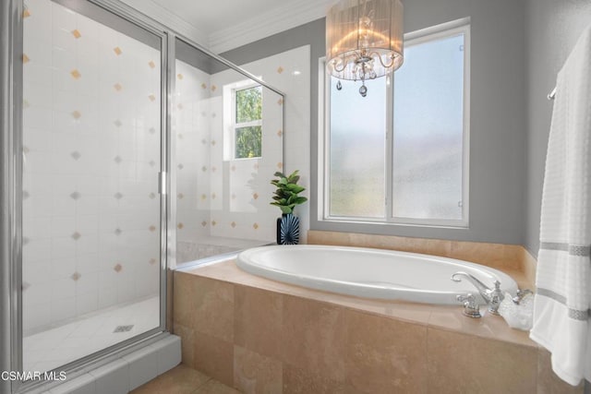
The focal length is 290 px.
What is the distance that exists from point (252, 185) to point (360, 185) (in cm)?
99

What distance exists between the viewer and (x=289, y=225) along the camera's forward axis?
268 centimetres

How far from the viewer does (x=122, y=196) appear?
5.46 ft

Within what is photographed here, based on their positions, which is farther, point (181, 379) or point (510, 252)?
point (510, 252)

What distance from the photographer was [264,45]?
303 centimetres

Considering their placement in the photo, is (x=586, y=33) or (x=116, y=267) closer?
(x=586, y=33)

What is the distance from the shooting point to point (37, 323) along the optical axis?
1312 millimetres

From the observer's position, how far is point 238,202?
2.47 metres

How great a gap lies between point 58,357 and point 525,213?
8.87 feet

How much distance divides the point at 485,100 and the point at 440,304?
159cm

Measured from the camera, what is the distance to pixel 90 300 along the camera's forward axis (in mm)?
1604

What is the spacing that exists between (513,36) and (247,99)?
2.01 m

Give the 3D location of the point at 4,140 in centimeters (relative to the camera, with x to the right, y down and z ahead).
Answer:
(-115, -22, 113)

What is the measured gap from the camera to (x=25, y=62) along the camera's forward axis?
126cm

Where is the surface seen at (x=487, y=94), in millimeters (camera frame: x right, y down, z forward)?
(1354, -724, 2033)

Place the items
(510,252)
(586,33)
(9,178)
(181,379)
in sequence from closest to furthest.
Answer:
1. (586,33)
2. (9,178)
3. (181,379)
4. (510,252)

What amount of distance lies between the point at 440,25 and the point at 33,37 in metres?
2.55

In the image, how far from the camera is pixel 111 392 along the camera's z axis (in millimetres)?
1364

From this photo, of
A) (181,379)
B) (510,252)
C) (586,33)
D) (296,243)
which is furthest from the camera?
(296,243)

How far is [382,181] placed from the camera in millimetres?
2535

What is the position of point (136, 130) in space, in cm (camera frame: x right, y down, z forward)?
(-94, -39, 171)

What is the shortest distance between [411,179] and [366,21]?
1.30m

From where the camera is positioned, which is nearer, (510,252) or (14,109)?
(14,109)
